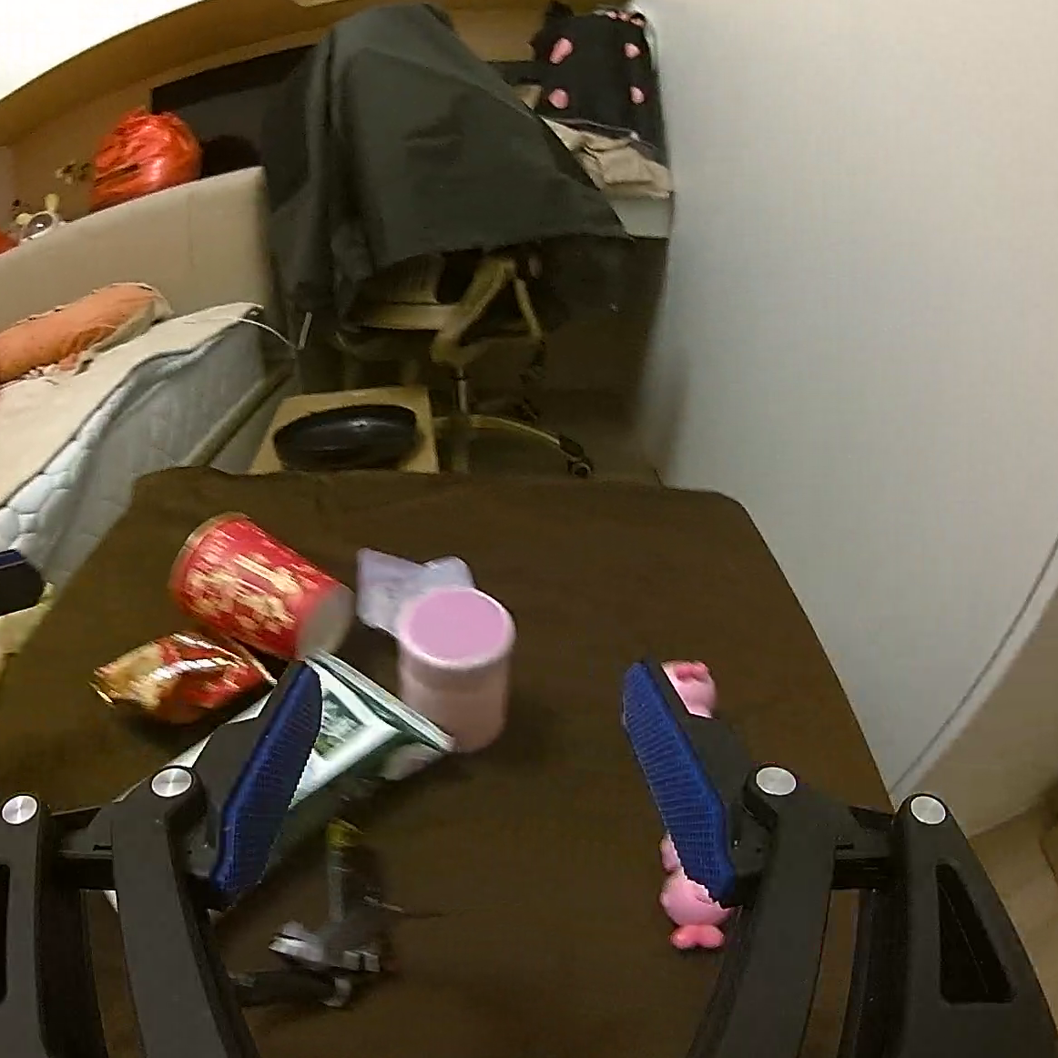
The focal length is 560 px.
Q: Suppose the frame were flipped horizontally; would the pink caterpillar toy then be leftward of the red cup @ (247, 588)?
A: Yes
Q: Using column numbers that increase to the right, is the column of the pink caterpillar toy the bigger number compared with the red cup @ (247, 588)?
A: Yes
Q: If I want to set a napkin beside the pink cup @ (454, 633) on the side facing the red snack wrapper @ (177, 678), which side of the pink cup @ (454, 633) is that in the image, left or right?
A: Left
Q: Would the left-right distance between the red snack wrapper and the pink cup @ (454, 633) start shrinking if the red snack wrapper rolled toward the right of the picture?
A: Yes
